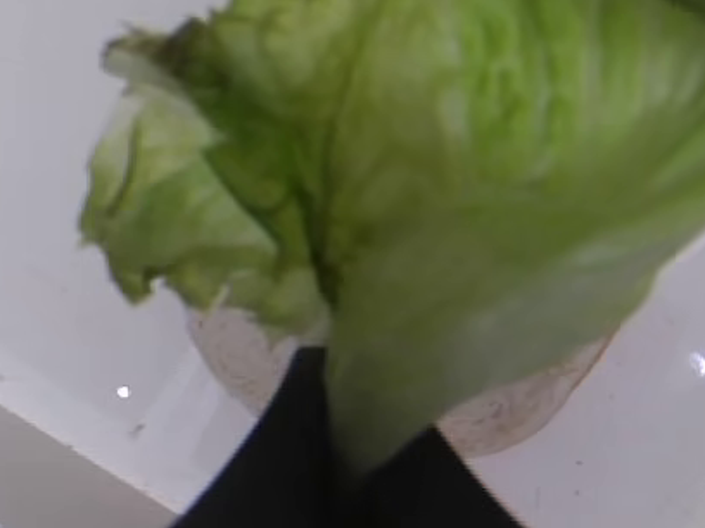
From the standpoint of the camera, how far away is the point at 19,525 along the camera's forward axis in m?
0.210

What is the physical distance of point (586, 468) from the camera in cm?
20.4

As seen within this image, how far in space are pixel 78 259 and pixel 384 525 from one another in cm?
14.1

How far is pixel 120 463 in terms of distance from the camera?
0.224 m

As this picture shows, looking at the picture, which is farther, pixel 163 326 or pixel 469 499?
pixel 163 326

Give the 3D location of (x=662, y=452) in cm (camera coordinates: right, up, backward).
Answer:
(7.1, -4.3, -19.9)

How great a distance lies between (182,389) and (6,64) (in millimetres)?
87

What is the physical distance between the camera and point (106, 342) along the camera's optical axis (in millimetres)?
209

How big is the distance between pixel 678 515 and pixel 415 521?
0.149 meters

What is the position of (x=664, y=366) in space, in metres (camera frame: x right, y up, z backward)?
(0.069, -0.022, -0.190)

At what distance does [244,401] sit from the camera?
0.189m

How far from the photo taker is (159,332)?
0.205 m

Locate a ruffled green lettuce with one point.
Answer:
(482, 142)

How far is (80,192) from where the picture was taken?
19.3cm

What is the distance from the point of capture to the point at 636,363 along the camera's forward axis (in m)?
0.190

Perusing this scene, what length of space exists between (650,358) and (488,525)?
123 millimetres

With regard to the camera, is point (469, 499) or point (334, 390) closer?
point (469, 499)

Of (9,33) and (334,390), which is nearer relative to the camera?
(334,390)
